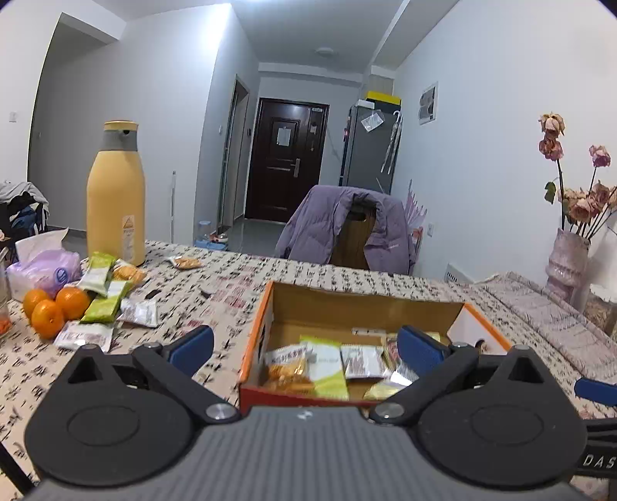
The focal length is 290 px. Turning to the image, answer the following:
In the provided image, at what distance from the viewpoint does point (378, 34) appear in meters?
2.449

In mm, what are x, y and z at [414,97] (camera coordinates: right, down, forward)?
(1055, -1560, 2374)

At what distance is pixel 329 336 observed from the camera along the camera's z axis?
41.7 cm

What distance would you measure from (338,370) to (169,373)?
0.267 meters

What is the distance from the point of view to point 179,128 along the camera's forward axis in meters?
2.383

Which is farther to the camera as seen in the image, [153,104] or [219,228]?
[219,228]

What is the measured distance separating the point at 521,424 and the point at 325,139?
15.893 feet

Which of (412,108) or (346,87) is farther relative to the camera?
(346,87)

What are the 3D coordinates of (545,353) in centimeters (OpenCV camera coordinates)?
(46.7, 19.0, 39.5)

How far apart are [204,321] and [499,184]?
1369 mm

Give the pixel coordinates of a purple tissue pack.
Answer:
[42,265]

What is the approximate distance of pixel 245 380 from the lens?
212 millimetres

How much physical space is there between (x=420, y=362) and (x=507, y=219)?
1.291m

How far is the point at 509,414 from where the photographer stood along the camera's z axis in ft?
0.153

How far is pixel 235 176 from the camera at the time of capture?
12.918 feet

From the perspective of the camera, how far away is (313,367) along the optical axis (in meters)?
0.312

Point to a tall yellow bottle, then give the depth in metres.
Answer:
(115, 196), 0.463 metres

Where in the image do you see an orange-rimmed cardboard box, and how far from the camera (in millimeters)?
[362,308], 428 millimeters

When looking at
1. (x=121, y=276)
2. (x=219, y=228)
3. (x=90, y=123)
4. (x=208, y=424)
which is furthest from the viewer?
(x=219, y=228)

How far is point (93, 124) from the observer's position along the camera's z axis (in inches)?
90.31
